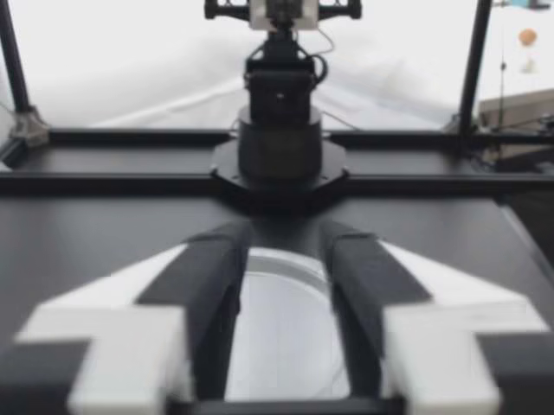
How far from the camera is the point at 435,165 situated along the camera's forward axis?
86.0cm

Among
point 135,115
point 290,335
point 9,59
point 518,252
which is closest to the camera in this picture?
point 290,335

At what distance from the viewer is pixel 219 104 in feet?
3.546

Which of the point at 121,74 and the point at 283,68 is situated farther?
the point at 121,74

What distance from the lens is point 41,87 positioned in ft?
3.500

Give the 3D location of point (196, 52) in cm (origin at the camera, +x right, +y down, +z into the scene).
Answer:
(-19.3, -30.3, 109.5)

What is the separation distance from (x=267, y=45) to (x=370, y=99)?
45.0cm

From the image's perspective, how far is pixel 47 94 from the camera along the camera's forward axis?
1.070 m

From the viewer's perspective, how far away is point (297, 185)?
0.751 meters

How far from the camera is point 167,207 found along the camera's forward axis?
29.12 inches

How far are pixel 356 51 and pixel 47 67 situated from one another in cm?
59.3

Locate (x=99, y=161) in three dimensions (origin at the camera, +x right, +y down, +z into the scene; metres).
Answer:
(-0.302, -0.067, 0.858)

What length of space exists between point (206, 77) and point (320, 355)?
0.758 metres

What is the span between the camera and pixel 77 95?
1.081m

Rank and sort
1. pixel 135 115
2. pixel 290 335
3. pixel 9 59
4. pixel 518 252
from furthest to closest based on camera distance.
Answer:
1. pixel 135 115
2. pixel 9 59
3. pixel 518 252
4. pixel 290 335

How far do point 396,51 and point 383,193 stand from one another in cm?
36.3

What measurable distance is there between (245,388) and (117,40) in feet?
2.674

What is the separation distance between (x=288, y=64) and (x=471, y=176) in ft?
1.028

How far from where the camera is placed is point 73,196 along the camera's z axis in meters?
0.763

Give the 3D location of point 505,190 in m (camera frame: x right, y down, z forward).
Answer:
(0.302, -0.020, 0.789)

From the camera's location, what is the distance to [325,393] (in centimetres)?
46.4

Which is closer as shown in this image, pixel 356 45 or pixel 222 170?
pixel 222 170

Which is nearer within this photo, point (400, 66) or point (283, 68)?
point (283, 68)
